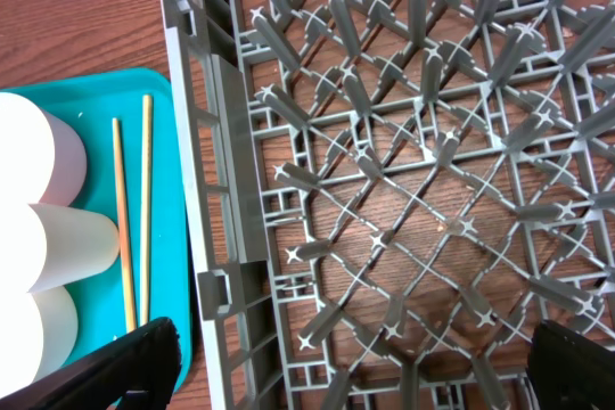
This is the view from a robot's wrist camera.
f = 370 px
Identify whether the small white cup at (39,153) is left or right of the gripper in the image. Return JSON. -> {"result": "left"}
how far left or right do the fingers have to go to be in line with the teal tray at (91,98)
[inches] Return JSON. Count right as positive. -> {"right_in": -10.4}
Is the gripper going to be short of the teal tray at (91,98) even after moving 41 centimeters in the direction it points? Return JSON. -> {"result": false}
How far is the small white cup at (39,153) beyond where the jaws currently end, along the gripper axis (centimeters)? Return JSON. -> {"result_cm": 23.0}
